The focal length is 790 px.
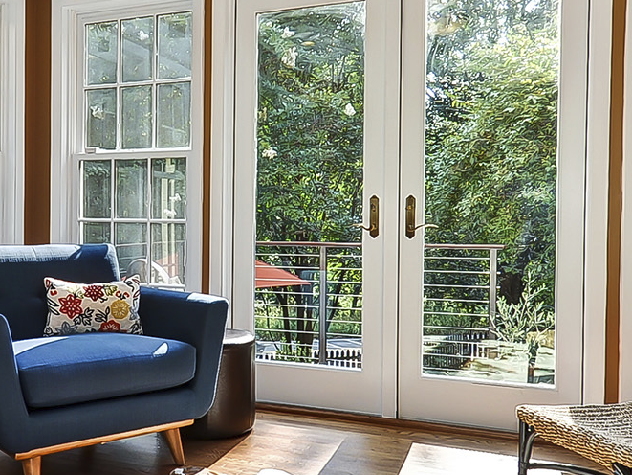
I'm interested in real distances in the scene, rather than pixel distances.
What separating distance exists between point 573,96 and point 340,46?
3.53 ft

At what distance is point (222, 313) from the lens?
121 inches

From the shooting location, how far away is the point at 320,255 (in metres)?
3.93

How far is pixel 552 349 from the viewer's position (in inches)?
141

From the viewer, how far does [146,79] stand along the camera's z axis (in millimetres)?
4209

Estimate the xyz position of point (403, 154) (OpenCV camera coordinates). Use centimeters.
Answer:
(38, -39, 376)

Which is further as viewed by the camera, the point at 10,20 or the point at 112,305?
the point at 10,20

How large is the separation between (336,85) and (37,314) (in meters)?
1.78

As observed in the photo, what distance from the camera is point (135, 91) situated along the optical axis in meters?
4.24

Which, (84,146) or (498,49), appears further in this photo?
(84,146)

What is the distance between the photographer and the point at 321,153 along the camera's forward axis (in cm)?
390

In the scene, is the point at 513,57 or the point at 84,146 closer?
the point at 513,57

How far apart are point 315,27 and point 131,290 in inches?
62.7

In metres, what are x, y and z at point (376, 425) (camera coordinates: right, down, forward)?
(0.25, 0.86, 3.72)

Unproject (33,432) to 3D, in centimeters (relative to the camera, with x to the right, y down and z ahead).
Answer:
(-94, 65, 252)

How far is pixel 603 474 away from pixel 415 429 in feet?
3.89

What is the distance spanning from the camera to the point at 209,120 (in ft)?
13.2

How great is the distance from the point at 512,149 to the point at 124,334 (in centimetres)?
188

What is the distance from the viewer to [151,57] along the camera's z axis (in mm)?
4203

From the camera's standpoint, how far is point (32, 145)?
435 cm

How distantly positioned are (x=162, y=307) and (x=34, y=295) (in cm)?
56
